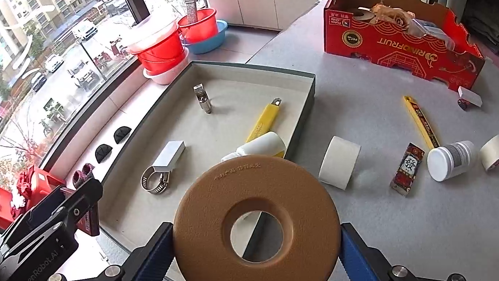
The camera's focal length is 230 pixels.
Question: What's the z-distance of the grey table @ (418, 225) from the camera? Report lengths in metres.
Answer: 0.191m

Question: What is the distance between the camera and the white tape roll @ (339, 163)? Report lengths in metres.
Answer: 0.198m

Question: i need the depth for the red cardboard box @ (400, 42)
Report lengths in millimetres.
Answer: 264mm

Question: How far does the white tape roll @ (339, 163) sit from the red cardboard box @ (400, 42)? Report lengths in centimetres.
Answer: 25.2cm

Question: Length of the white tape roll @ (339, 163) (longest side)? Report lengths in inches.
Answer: 1.8in

